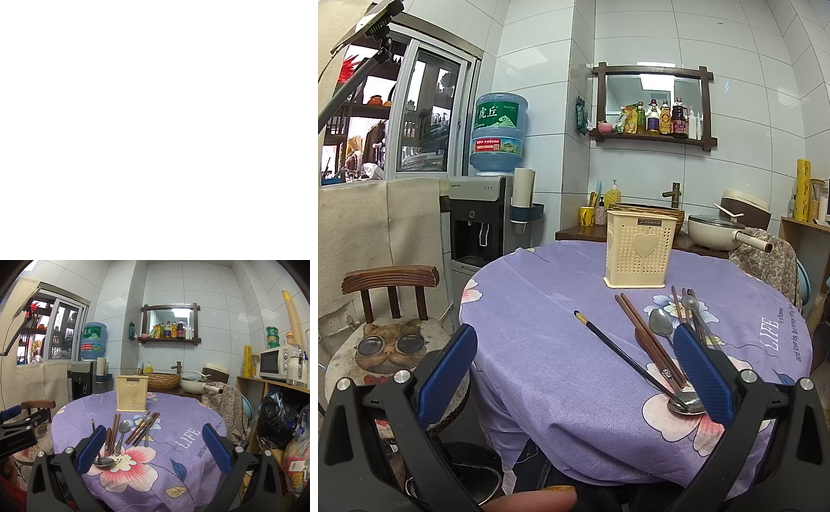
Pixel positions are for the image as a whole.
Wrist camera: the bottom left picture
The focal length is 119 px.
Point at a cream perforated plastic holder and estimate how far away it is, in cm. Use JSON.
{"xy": [132, 394], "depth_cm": 49.7}
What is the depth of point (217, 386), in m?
0.868
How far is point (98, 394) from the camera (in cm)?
73.1
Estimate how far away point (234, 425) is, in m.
0.860
